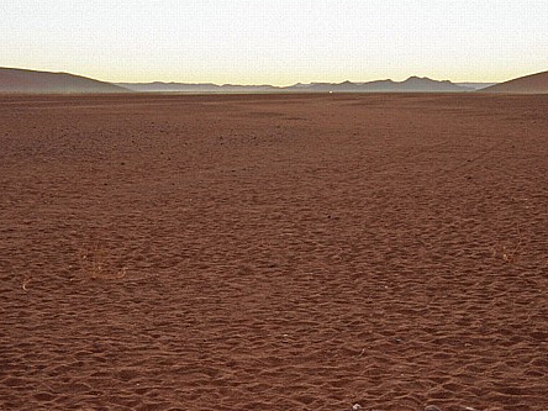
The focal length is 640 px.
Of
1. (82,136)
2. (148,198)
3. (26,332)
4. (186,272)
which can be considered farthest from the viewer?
(82,136)

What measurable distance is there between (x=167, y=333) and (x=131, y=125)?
3563cm

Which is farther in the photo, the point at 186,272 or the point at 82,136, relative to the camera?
the point at 82,136

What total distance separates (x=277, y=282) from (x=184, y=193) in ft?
26.7

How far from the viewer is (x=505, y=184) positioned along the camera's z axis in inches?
685

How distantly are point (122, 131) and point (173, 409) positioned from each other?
32432 millimetres

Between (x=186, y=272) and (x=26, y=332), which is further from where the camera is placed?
(x=186, y=272)

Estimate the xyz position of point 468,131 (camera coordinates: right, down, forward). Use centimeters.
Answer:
(1056, -402, 3453)

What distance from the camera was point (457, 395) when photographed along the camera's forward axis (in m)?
6.06

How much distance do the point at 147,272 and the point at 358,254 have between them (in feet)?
11.8

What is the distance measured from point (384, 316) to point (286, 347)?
156 centimetres

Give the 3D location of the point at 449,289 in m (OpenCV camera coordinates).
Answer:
(2.55, 1.22, 9.19)

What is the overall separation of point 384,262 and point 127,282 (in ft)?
13.7

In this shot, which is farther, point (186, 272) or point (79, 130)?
point (79, 130)

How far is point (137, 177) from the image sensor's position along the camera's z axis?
65.9ft

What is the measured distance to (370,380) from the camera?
645cm

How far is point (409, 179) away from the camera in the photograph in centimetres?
1890

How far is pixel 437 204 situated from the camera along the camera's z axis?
15.2 metres

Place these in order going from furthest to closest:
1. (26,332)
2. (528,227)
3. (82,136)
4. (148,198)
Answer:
(82,136), (148,198), (528,227), (26,332)

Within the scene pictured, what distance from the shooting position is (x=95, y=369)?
22.5 ft

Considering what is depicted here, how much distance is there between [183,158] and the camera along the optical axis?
24.6 metres

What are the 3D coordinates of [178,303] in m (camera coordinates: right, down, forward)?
(-1.33, 1.36, 8.96)

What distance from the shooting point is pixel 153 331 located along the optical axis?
795 cm
